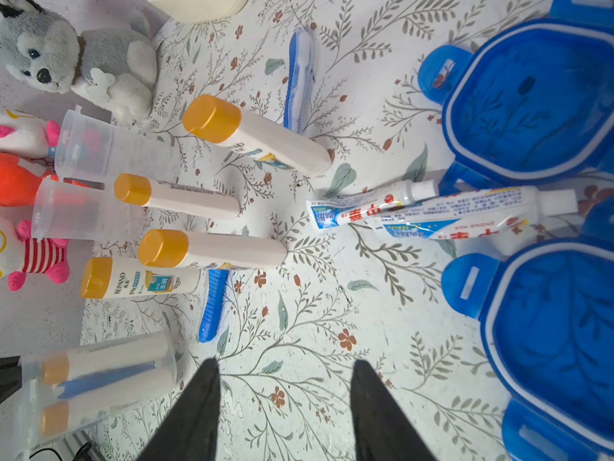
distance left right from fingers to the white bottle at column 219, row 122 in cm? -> Looks like 4.1 cm left.
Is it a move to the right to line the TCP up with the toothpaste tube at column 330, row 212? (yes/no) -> Yes.
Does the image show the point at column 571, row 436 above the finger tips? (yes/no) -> No.
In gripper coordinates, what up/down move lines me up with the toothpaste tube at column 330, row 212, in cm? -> It's 2.5 cm down in the gripper's frame.
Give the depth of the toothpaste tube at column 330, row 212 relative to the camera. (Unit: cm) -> Estimated at 23.7 cm.
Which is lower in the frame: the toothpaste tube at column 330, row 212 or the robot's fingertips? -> The robot's fingertips are lower in the frame.
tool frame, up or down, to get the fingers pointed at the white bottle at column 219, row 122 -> Move up.
